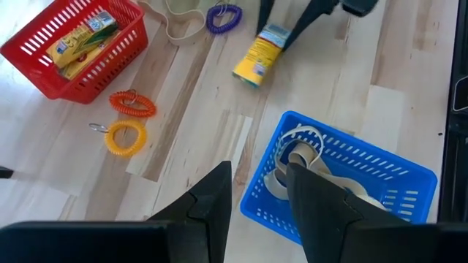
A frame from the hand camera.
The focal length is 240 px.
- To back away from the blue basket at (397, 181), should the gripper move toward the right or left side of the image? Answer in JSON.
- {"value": "left"}
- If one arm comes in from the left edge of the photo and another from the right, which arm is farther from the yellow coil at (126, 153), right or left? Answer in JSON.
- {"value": "right"}
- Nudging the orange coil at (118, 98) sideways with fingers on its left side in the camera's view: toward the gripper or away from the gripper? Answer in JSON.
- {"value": "toward the gripper"}
